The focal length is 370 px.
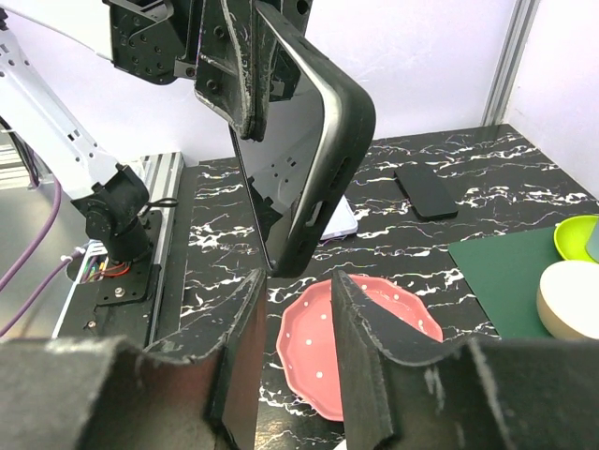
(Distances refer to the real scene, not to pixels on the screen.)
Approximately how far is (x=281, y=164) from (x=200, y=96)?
11.5 cm

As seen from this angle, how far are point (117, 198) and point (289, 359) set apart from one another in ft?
1.007

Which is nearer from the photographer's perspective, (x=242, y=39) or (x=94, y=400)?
(x=94, y=400)

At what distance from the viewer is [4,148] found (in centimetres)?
87.9

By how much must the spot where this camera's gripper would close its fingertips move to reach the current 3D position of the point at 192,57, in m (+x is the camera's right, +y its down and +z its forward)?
(-0.068, -0.127, 0.079)

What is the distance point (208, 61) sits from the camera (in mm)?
214

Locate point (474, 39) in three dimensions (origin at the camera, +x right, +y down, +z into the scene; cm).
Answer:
(34.9, -38.3, 73.6)

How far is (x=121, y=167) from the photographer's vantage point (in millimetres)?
495

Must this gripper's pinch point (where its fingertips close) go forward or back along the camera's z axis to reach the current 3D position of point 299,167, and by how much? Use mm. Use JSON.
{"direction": "back", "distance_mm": 32}

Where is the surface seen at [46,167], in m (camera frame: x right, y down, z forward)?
(-0.534, -0.128, 0.753)

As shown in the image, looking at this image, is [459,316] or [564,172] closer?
[459,316]

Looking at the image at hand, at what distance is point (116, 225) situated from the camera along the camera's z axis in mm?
499

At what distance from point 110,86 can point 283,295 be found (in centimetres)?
54.1

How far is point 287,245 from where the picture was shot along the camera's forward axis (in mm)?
124

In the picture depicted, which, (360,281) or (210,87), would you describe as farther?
(360,281)

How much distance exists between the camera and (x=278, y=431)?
38.6 cm

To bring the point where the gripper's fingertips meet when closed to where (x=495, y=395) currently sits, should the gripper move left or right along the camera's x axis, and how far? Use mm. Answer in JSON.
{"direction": "right", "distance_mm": 18}

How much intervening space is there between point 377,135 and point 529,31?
13.84 inches

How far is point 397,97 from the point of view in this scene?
0.798 metres

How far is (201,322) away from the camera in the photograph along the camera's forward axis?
9.1 cm

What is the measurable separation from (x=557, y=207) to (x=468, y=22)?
0.395m

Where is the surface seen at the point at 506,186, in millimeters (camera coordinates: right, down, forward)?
(373, -79, 667)

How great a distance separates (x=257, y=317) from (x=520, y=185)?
0.701 m

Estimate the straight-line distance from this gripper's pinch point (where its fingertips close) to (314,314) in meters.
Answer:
0.343

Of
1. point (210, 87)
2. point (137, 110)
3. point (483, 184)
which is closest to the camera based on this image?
point (210, 87)

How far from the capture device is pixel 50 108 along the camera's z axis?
419mm

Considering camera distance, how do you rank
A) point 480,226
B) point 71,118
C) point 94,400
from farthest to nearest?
point 480,226 → point 71,118 → point 94,400
